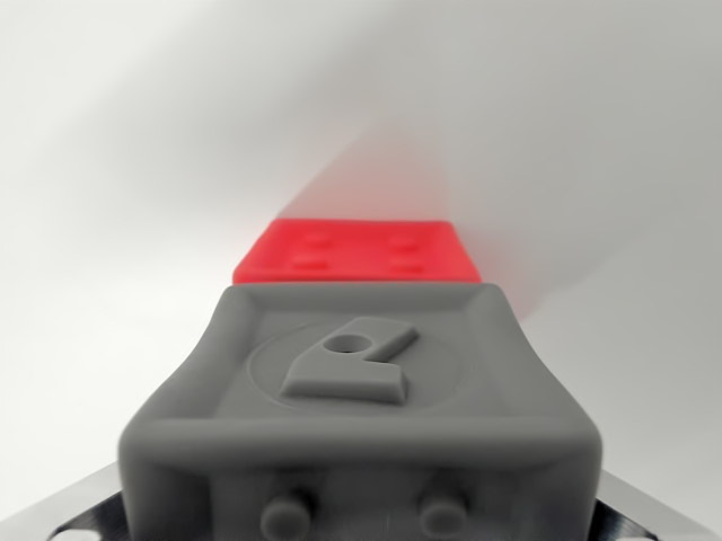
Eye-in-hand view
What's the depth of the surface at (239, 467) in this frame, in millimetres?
~69 mm
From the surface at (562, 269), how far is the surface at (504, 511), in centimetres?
~11.5 cm
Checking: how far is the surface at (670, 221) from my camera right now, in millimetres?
~171 mm
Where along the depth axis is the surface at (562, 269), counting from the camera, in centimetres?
~17.5 cm
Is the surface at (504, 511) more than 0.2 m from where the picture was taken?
no
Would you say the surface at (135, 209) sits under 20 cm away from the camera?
yes
